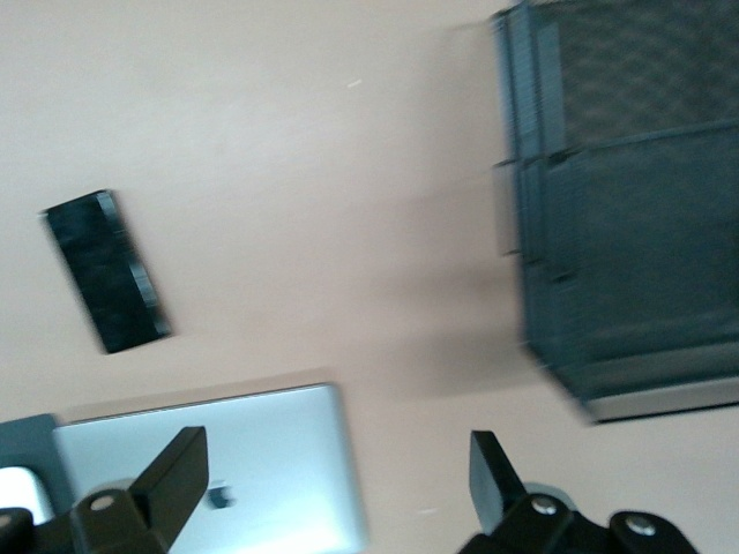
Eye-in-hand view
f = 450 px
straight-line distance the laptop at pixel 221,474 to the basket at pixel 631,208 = 516 millimeters
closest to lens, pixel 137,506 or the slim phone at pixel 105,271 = Pixel 137,506
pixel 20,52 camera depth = 412 millimeters
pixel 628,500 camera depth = 512 millimeters
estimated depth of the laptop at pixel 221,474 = 492 millimeters
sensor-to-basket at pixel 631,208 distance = 442 millimeters
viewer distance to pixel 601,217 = 444 millimeters
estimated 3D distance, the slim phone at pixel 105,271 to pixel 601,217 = 502 millimeters
